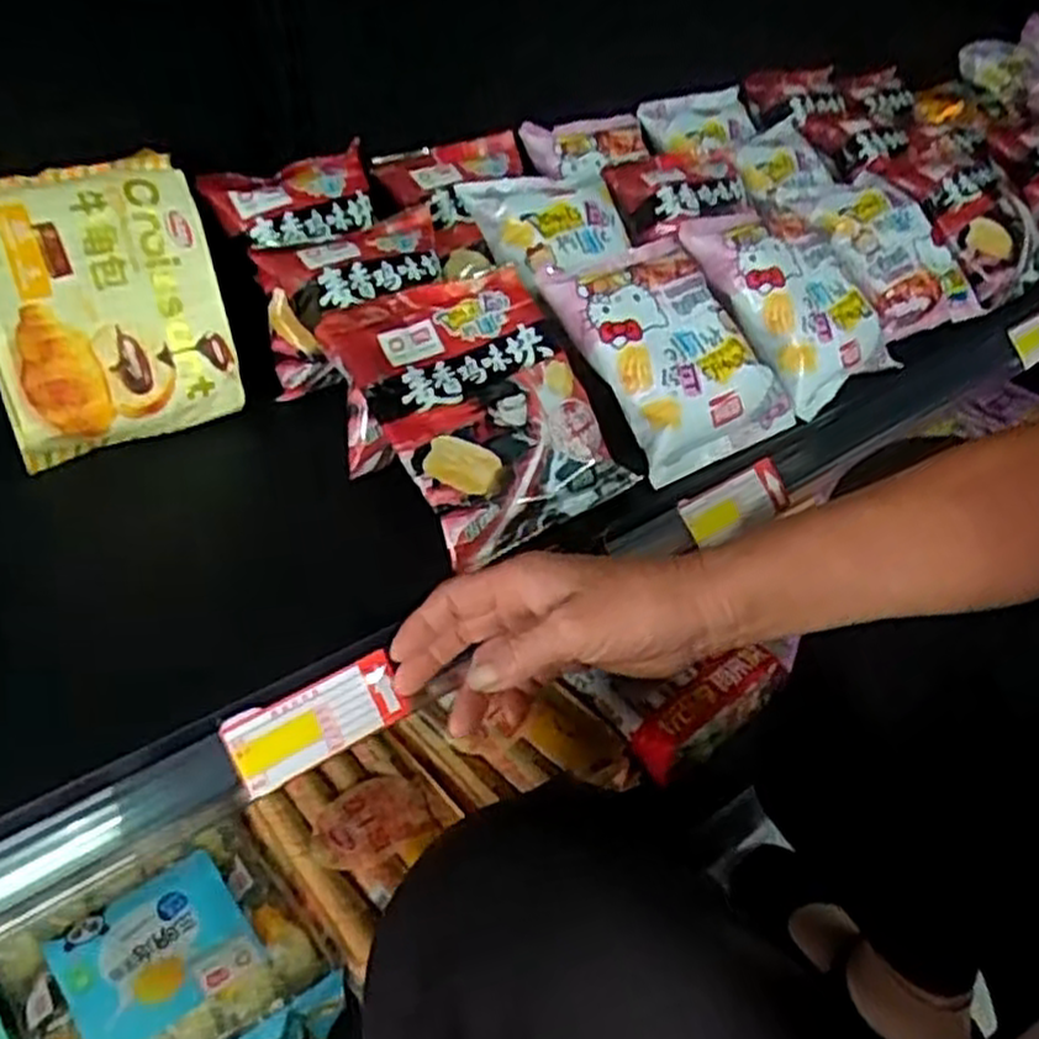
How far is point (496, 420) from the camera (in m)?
0.55
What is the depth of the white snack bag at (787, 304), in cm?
69.9
